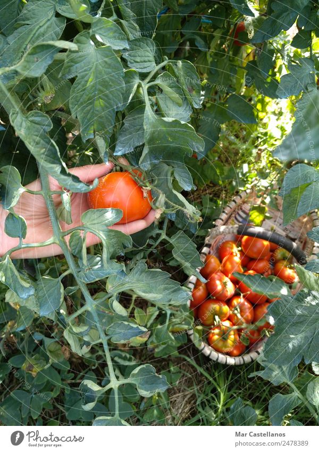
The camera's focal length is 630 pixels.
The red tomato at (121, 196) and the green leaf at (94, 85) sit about 19.3 cm from each other.
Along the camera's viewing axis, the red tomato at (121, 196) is 87.8 cm out.
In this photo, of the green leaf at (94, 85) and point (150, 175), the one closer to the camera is the green leaf at (94, 85).
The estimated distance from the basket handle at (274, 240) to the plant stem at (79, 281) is 64.5 cm.
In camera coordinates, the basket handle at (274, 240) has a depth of 135.0 cm.
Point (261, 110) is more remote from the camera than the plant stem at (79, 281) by 61.7 cm.
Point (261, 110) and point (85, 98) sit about 76.8 cm from each other.
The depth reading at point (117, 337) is 83.0 cm.
